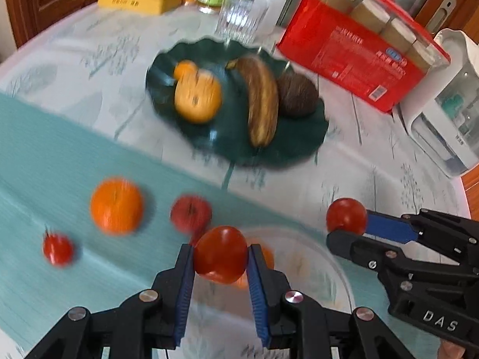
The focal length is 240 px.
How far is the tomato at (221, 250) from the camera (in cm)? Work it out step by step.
Actual span ~ 3.0 cm
Edge pixels: (216, 282), (226, 225)
Apparent span = sqrt((226 - 216)**2 + (282 - 225)**2) = 58 px
Depth = focal length * actual span / apparent span = 240 * 3.0 / 58 = 12.4 cm
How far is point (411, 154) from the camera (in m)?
0.37
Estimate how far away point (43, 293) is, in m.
0.15
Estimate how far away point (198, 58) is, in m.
0.31
